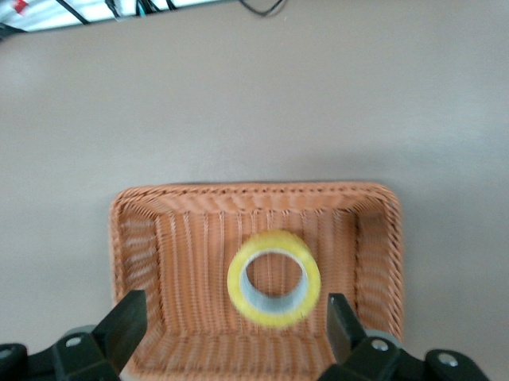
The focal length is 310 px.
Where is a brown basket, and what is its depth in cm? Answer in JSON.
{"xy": [177, 234], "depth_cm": 42.7}
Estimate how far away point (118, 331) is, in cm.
12.1
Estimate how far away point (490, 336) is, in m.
0.416
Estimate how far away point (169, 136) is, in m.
0.425
